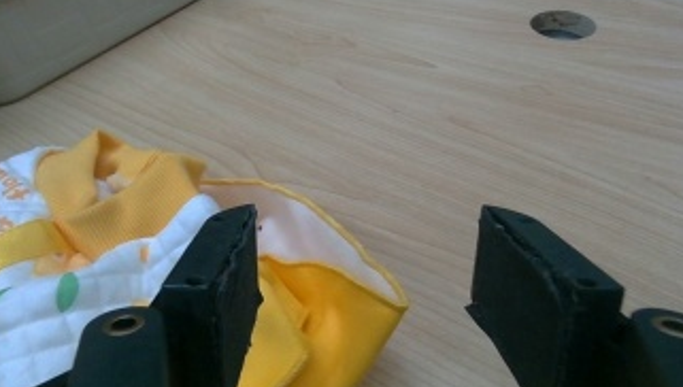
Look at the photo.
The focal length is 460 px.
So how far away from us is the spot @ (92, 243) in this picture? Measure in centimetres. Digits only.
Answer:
18.1
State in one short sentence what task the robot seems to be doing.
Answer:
The gripper seems to be handling or about to grasp a piece of fabric on a table.
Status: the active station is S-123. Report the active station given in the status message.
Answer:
The active station is S-123.
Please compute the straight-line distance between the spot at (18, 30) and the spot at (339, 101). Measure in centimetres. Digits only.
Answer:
24.7
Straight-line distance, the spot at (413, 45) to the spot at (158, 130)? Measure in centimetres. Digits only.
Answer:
20.8
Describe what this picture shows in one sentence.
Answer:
Two black gripper fingers are near a yellow and white fabric item lying on a light wood-grain surface, with a round hole in the surface and a greyish object in the corner.
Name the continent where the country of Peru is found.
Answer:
South America
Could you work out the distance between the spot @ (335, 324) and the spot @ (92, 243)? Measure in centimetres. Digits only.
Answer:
10.2
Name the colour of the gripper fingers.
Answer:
Black
